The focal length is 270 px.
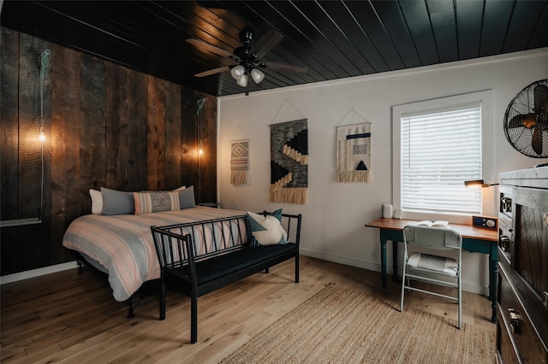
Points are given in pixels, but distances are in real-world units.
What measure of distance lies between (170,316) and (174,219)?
3.43 ft

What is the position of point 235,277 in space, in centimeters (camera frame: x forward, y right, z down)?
(232, -34, 83)

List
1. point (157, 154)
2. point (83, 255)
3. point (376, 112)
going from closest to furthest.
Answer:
point (83, 255) < point (376, 112) < point (157, 154)

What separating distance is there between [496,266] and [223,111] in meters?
4.53

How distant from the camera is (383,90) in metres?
3.45

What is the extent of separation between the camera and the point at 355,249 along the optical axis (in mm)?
3643

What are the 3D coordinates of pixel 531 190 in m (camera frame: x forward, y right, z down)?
(0.93, 0.89, 0.03)

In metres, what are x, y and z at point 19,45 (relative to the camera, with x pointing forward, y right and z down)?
(2.94, -2.79, -1.50)

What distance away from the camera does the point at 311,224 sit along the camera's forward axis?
408 centimetres

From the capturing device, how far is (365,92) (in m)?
3.58

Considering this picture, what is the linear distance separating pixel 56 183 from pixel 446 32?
448 centimetres

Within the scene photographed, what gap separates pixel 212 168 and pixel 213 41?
2.64m

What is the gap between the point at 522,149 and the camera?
229 cm

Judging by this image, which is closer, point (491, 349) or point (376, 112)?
point (491, 349)

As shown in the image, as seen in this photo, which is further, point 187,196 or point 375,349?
point 187,196

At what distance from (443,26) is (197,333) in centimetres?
330

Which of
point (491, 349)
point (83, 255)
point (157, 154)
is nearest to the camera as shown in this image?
point (491, 349)

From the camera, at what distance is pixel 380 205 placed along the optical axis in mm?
3443

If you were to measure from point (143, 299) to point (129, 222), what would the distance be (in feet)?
2.54

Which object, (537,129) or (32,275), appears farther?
(32,275)

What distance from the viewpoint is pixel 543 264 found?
0.81 metres

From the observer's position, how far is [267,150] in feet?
15.0

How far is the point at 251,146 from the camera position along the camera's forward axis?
15.6ft
